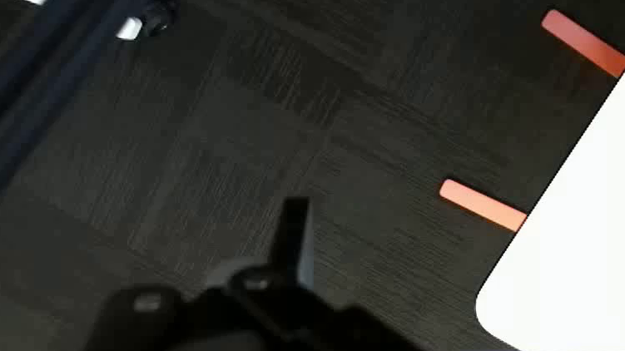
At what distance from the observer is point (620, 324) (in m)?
0.67

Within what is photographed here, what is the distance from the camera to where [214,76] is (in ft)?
4.34

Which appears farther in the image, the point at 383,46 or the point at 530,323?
the point at 383,46

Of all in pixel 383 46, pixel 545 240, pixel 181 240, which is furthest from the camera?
pixel 181 240

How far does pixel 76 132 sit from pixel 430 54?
797 mm

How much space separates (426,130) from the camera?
1.26m

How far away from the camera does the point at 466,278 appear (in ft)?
4.29

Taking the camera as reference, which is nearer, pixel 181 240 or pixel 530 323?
pixel 530 323

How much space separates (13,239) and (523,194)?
1.16 m

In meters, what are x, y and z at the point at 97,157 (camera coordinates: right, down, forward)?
(-0.477, -0.041, 1.405)

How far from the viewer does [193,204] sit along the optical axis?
4.555ft

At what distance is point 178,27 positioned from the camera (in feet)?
4.31

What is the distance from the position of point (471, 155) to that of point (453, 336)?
0.41 metres

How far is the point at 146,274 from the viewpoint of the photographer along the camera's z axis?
4.736 feet

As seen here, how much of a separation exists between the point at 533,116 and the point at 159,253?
2.878 feet

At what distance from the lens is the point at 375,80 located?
1.26 metres

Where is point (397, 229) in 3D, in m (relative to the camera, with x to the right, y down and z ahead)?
(0.184, 0.116, 1.315)

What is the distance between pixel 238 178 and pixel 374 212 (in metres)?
0.31

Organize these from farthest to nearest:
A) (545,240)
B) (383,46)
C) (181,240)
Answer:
1. (181,240)
2. (383,46)
3. (545,240)

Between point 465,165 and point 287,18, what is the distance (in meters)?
0.48

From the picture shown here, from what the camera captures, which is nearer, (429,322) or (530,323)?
(530,323)

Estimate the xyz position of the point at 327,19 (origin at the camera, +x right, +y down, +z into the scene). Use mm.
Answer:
(32, -324, 1255)

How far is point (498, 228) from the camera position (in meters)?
1.27
